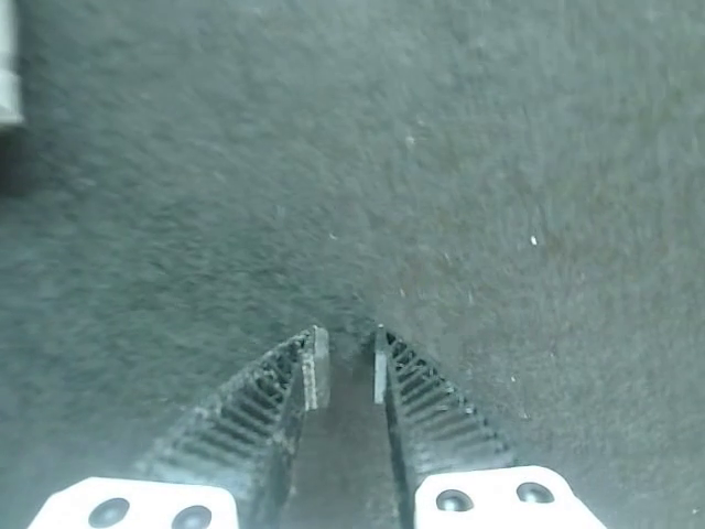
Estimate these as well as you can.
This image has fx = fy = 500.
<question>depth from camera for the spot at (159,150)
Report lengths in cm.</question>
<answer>Roughly 12.3 centimetres.</answer>
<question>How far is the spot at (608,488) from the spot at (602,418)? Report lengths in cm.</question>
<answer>Roughly 2.2 centimetres.</answer>
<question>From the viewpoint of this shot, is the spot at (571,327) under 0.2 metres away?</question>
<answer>Yes.</answer>
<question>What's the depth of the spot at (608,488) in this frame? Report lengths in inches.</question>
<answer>Roughly 5.6 inches.</answer>
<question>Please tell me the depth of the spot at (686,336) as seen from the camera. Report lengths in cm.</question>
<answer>Roughly 13.7 centimetres.</answer>
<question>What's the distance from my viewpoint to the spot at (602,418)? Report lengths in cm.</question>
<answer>Roughly 14.0 centimetres.</answer>
